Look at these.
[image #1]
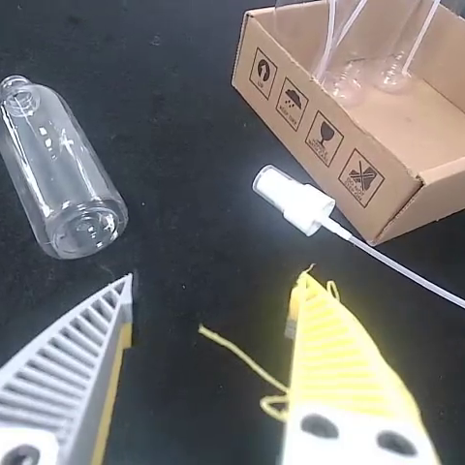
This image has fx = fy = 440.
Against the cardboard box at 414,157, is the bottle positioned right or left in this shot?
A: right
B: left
B

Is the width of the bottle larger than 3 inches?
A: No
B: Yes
A

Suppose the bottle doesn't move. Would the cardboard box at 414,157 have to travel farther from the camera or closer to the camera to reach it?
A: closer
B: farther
A

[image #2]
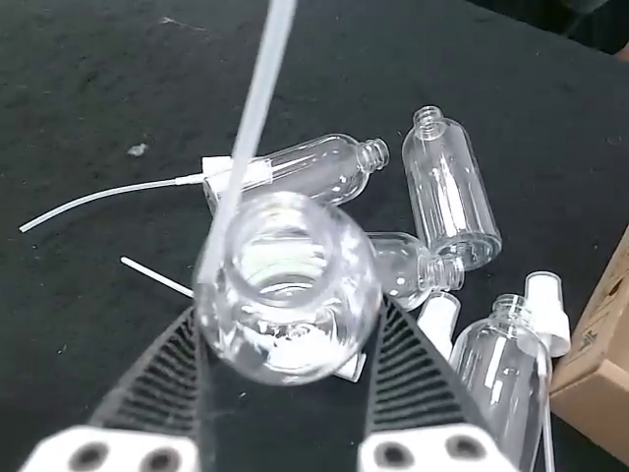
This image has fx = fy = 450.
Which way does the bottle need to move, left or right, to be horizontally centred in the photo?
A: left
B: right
A

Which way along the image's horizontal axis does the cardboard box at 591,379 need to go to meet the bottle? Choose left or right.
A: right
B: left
B

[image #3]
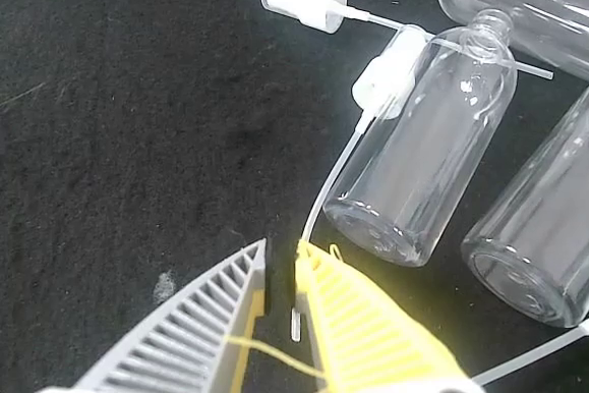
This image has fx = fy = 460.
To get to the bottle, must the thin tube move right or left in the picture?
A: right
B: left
B

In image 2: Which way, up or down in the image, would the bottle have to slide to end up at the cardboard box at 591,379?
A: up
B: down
B

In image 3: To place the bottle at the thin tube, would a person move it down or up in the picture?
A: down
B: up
A

